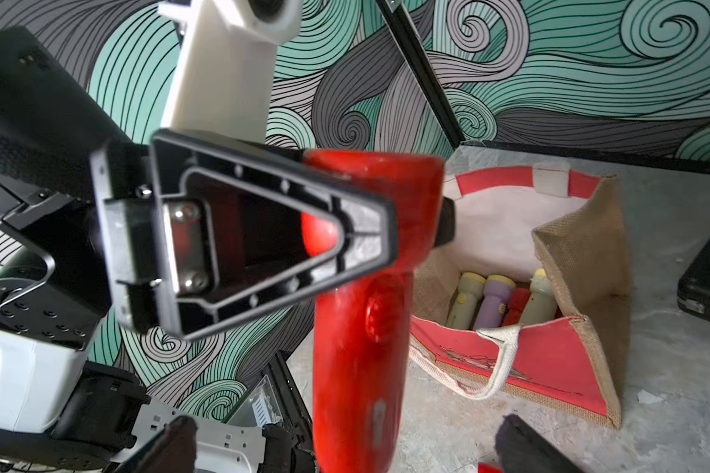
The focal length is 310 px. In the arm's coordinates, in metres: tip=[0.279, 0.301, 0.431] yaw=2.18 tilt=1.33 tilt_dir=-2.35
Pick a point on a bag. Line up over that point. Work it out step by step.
Bag: at (576, 355)
Going straight down, the gripper lands at: (386, 457)
Error right in the image ≈ 0.084 m
Error up in the image ≈ 0.116 m
Image right, in the arm's axes = (cos(yaw), sin(yaw)) = (cos(2.18), sin(2.18)) = (-0.572, 0.820)
Image up, in the arm's axes = (-sin(yaw), cos(yaw)) = (-0.820, -0.572)
Move = error right × image right + error up × image up = 0.084 × (-0.572, 0.820) + 0.116 × (-0.820, -0.572) = (-0.143, 0.003) m
Goal = tip + move = (0.279, 0.301) + (-0.143, 0.003) = (0.136, 0.304) m
Distance to move = √((-0.143)² + 0.003²) = 0.143 m
Lined up already (within 0.02 m)? 0.143 ≥ 0.02, so no
